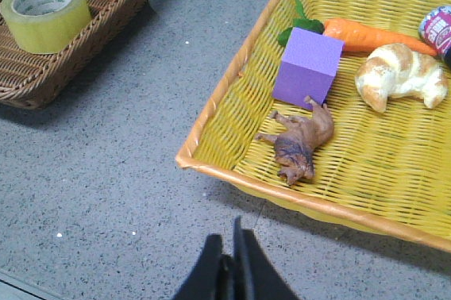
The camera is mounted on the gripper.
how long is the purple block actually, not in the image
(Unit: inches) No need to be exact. roughly 3 inches
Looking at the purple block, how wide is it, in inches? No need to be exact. roughly 2 inches
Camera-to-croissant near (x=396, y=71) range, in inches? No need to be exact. roughly 17 inches
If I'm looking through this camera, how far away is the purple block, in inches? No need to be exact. roughly 17 inches
